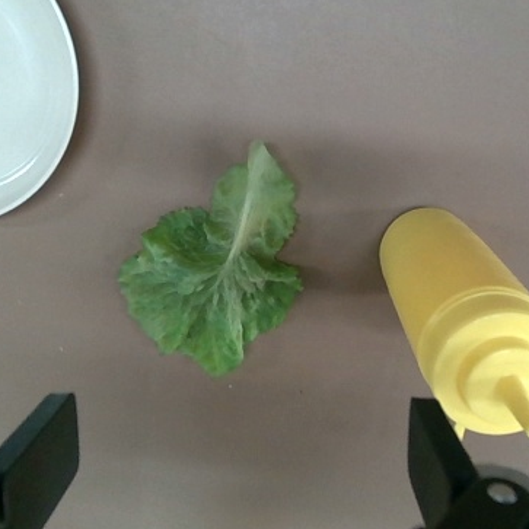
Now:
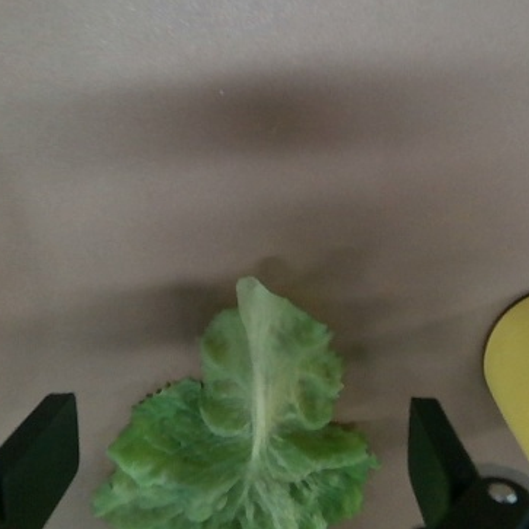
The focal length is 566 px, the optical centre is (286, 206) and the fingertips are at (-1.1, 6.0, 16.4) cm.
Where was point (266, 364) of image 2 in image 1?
[253, 195]
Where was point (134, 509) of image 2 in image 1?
[143, 283]
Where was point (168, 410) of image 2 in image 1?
[182, 224]
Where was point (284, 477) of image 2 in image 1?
[243, 281]
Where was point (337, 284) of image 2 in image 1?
[304, 171]
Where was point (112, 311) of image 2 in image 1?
[167, 151]
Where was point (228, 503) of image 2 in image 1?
[203, 288]
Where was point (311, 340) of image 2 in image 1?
[283, 191]
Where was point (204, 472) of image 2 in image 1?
[195, 264]
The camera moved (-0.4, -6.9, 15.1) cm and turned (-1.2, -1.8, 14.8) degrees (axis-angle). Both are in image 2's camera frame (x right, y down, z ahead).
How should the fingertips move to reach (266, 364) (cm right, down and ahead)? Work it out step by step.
Match in image 1: (253, 195)
Lens distortion: small
Without the rotation = (253, 195) rotated by (1.2, 1.8, -14.8) degrees = (267, 190)
Parallax in y = 190 - 364 = -174 px
Pixels from centre = 190 - 206 = -16 px
Depth = (focal length * move down - pixels from centre * move ahead) / parallax = (566 * (-6.9) - (-16) * 15.1) / (-174) = (-3905.4 - (-241.6)) / (-174) = -3663.8 / (-174) = 21.1 cm
Right of the camera = (x - centre x) * depth / focal length = (266 - 286) * 21.1 / 566 = -0.7 cm
Down from the camera = (y - centre y) * depth / focal length = (364 - 206) * 21.1 / 566 = 5.9 cm
Offset = (right, down, depth) - fingertips = (-0.7, 5.9, 21.1) - (-1.1, 6.0, 16.4) = (0.4, -0.1, 4.7) cm
Between the fingers? no
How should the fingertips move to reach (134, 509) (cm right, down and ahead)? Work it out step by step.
Match in image 1: (143, 283)
Lens distortion: small
Without the rotation = (143, 283) rotated by (1.2, 1.8, -14.8) degrees = (185, 302)
Parallax in y = 302 - 509 = -207 px
Pixels from centre = 302 - 206 = 96 px
Depth = (focal length * move down - pixels from centre * move ahead) / parallax = (566 * (-6.9) - 96 * 15.1) / (-207) = (-3905.4 - 1449.6) / (-207) = -5355 / (-207) = 25.9 cm
Right of the camera = (x - centre x) * depth / focal length = (134 - 286) * 25.9 / 566 = -7.0 cm
Down from the camera = (y - centre y) * depth / focal length = (509 - 206) * 25.9 / 566 = 13.9 cm
Offset = (right, down, depth) - fingertips = (-7.0, 13.9, 25.9) - (-1.1, 6.0, 16.4) = (-5.9, 7.9, 9.5) cm
Between the fingers? no
